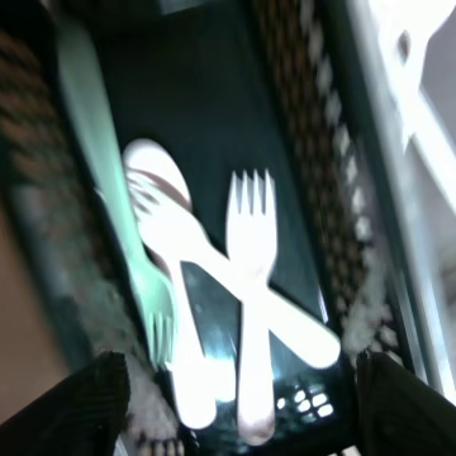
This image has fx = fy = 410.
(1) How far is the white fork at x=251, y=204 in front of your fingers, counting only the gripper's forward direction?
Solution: 129 millimeters
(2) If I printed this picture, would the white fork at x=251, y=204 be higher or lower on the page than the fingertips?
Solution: higher
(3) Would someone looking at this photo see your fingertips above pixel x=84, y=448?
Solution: yes
